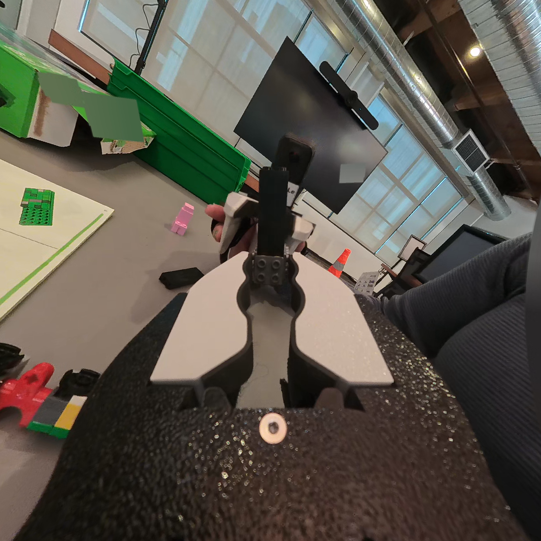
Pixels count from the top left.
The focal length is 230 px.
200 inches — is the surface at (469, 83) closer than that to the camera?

Yes.

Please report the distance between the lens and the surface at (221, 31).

About 3106 millimetres.

